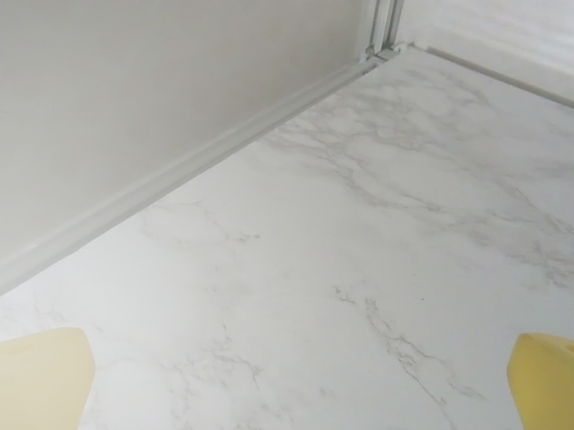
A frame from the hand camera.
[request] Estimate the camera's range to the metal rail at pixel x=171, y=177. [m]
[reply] 0.333 m
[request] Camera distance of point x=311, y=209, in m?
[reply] 0.299 m
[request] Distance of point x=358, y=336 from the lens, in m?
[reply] 0.232 m
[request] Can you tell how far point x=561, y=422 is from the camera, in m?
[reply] 0.075 m
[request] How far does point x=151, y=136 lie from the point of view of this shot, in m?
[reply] 0.365 m
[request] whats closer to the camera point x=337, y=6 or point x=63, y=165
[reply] point x=63, y=165
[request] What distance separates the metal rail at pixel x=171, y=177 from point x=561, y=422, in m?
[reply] 0.303 m
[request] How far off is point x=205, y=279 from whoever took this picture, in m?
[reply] 0.256 m
